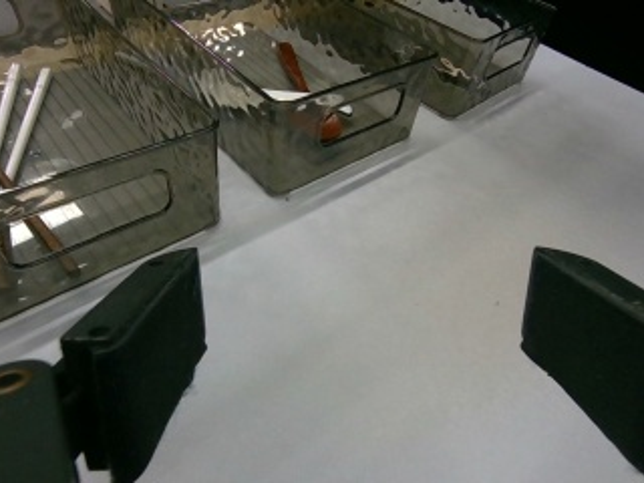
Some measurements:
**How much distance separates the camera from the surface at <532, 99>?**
46.2 centimetres

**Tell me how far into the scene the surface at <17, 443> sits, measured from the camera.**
5.0 centimetres

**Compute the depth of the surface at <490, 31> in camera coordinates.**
47.0 centimetres

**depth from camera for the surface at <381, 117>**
39.4 centimetres

